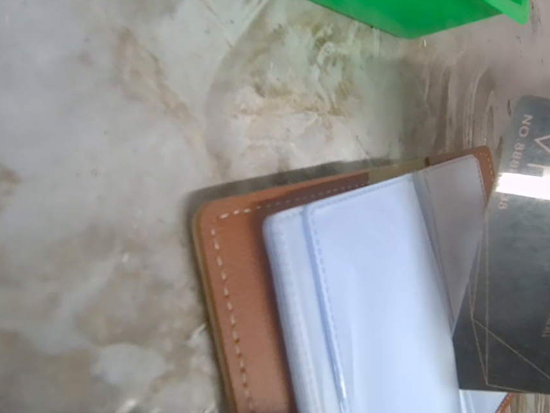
Distance (pixel (79, 249), the dark card located at (546, 286)): 129 mm
3D distance between pixel (516, 375) and pixel (125, 52): 141 mm
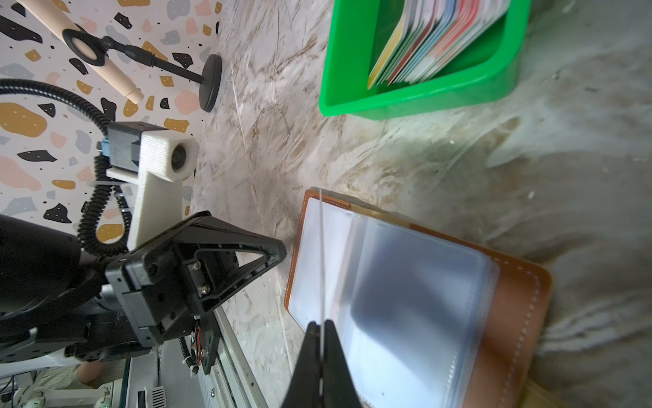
Distance (pixel (342, 315), the card holder located at (511, 300)): 92 mm
3D distance between pixel (534, 208) and pixel (559, 179): 13 mm
